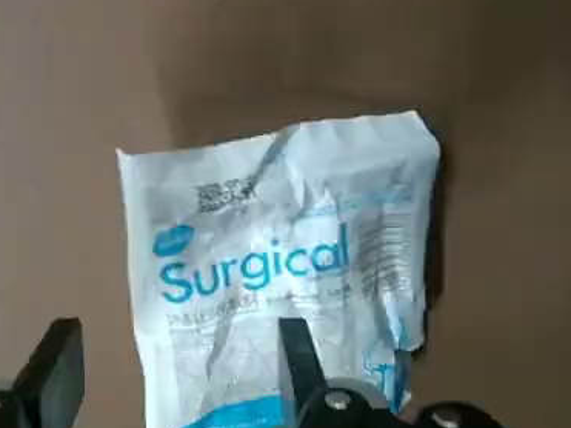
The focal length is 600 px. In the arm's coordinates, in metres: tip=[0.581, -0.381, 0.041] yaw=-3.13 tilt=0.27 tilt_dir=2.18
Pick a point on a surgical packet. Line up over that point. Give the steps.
Surgical packet: pixel (279, 270)
Going straight down, the gripper lands at: (179, 318)
Gap right in the image ≈ 0.027 m
Gap up in the image ≈ 0.013 m
Image right, in the arm's axes = (cos(yaw), sin(yaw)) = (cos(-3.13), sin(-3.13)) = (-1.000, -0.012)
Image up, in the arm's axes = (-sin(yaw), cos(yaw)) = (0.012, -1.000)
Move = gap right * image right + gap up * image up = 0.027 * (-1.000, -0.012) + 0.013 * (0.012, -1.000) = (-0.027, -0.013) m
New position = tip + move = (0.581, -0.381) + (-0.027, -0.013) = (0.554, -0.394) m
Length of the move = sqrt((-0.027)^2 + (-0.013)^2) = 0.030 m
Lined up before the move (within 0.02 m)? 0.030 >= 0.02, so no
